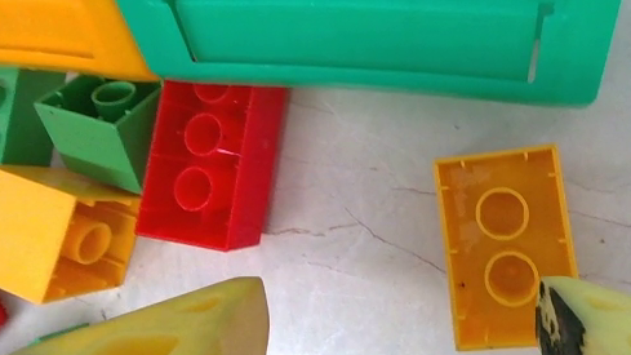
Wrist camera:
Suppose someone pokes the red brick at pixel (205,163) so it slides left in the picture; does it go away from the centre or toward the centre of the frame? Away from the centre
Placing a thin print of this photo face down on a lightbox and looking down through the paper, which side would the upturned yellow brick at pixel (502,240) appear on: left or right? Left
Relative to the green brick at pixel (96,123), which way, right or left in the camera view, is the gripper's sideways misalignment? Right
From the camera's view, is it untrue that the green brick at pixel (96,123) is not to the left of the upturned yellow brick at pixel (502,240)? Yes
